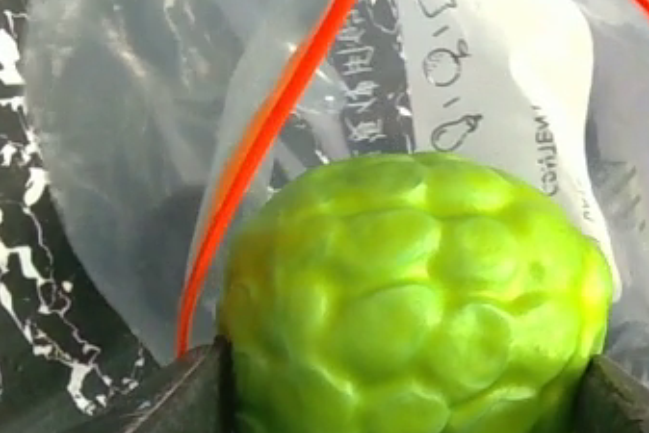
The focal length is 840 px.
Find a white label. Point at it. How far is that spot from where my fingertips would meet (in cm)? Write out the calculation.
Where the fingertips would meet: at (401, 363), depth ≈ 14.9 cm
White label: at (492, 29), depth ≈ 15.2 cm
Ahead = object depth − fingertip depth = 15.2 − 14.9 = 0.3 cm
Right of the fingertips ≈ 1.6 cm
Down from the fingertips ≈ -6.1 cm
Distance = √(ahead² + right² + down²) = √(0.3² + 1.6² + (-6.1)²) = 6.3 cm
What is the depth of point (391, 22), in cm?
15.2
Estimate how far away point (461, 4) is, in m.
0.151
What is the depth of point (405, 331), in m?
0.126
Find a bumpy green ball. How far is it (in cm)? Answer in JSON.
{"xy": [413, 318], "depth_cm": 12.6}
